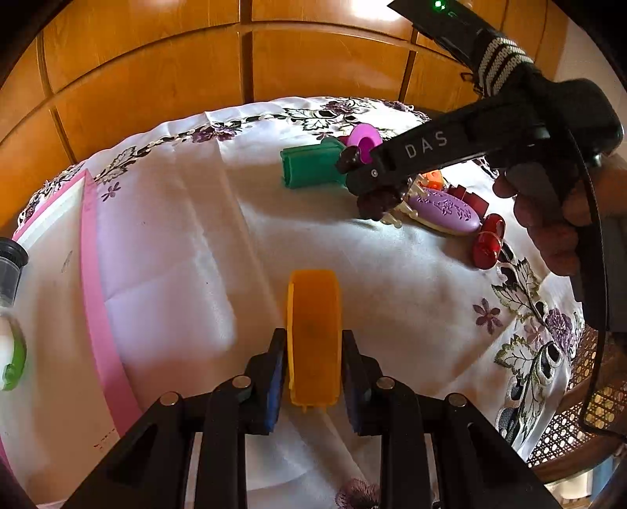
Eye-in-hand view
nearer to lens (the surface at (x=347, y=478) / the surface at (x=371, y=313)) ... The surface at (x=347, y=478).
the surface at (x=384, y=288) camera depth ... 15.0 centimeters.
the surface at (x=256, y=183) depth from viewpoint ... 19.9 centimeters.
